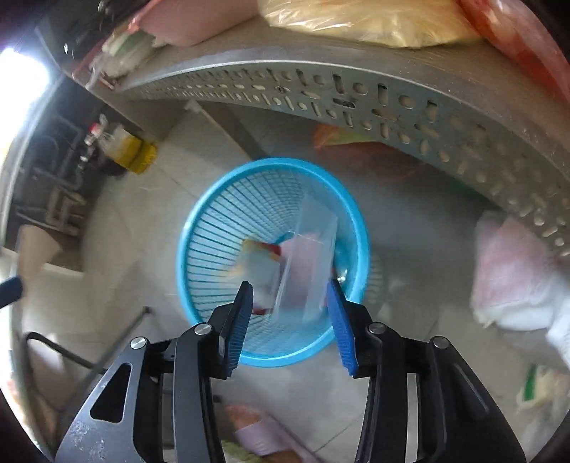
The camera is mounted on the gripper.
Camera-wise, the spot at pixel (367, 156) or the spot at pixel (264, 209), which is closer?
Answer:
spot at pixel (264, 209)
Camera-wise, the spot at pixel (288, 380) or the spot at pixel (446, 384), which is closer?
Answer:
spot at pixel (446, 384)
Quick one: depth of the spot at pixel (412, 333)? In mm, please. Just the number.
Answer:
343
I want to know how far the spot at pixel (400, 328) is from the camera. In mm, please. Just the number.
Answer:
354
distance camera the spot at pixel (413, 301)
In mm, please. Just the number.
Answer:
357
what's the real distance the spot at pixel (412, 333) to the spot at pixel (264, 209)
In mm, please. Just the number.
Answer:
357
